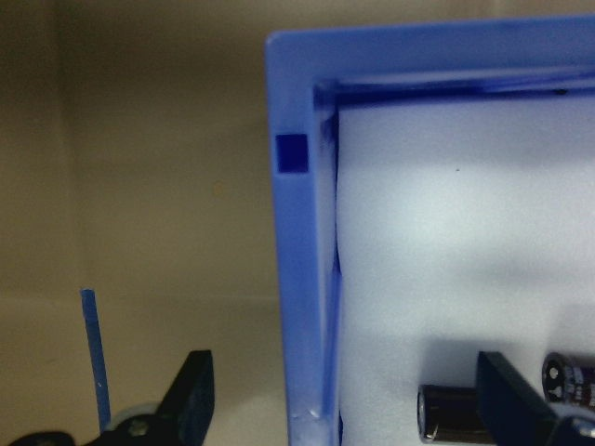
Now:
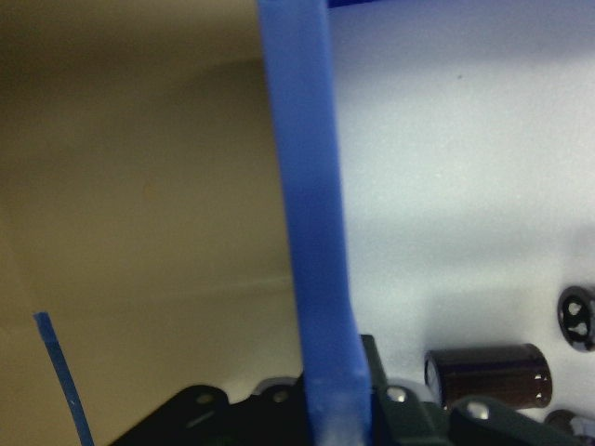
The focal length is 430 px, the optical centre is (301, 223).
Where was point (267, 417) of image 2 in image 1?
on the gripper
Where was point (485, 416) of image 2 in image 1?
on the gripper
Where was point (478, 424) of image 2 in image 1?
on the gripper
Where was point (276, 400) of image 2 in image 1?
on the gripper
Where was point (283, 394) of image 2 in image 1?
on the gripper
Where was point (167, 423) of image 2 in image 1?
on the gripper
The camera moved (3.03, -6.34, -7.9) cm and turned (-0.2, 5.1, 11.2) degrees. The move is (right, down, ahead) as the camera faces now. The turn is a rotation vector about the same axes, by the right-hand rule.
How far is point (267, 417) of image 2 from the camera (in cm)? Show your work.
Match in image 1: it moves with the camera, so can't triangulate
Depth by eye ≈ 10.8 cm
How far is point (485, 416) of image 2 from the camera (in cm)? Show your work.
Match in image 1: it moves with the camera, so can't triangulate
Depth by eye ≈ 10.2 cm
